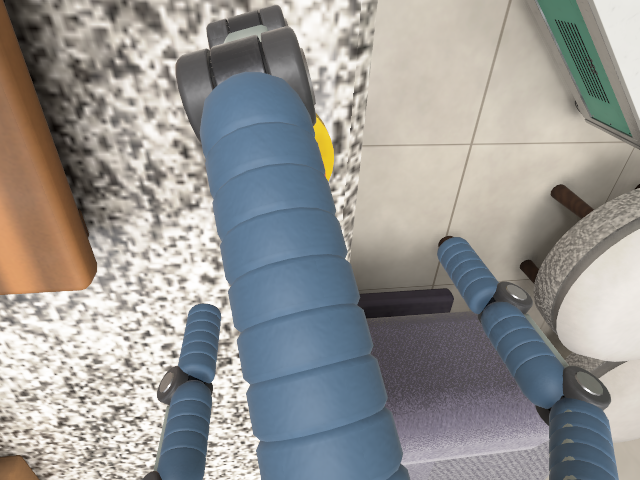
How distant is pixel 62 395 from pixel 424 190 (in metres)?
1.22

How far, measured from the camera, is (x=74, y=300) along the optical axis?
26.9 cm

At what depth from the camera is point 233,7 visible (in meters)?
0.18

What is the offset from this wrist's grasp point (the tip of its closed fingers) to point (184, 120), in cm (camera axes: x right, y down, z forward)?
(-6.7, -5.5, 3.5)

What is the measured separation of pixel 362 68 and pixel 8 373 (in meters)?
0.33

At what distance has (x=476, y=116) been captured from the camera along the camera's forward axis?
123.2 centimetres

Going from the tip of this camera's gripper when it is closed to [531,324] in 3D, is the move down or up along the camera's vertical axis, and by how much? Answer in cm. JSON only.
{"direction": "down", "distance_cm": 4.0}

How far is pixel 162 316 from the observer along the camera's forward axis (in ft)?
0.94

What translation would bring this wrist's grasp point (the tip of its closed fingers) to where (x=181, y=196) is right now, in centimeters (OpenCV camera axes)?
(-7.7, -1.7, 6.0)

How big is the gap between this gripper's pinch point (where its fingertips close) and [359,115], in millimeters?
90

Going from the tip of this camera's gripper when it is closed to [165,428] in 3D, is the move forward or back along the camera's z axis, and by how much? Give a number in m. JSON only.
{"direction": "back", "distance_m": 0.029}

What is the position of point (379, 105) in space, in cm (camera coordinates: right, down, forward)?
(17.3, -39.2, 117.1)

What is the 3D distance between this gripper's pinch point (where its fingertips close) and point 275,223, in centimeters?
13.0

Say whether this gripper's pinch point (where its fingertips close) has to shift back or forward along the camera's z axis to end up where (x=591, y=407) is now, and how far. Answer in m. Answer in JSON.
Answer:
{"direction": "back", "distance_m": 0.056}

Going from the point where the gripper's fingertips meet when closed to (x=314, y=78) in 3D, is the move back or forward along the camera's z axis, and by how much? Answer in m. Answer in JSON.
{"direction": "forward", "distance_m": 0.032}

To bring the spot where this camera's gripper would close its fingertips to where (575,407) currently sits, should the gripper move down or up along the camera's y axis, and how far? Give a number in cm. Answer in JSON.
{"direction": "down", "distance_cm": 5.8}

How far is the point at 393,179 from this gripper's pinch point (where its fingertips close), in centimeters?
118.6

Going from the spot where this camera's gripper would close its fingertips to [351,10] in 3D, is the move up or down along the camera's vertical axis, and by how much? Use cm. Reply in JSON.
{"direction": "up", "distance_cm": 10.3}

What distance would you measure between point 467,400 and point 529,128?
2.858 feet

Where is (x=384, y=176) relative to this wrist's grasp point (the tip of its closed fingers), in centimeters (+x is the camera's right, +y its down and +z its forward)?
(21.4, -19.9, 113.4)
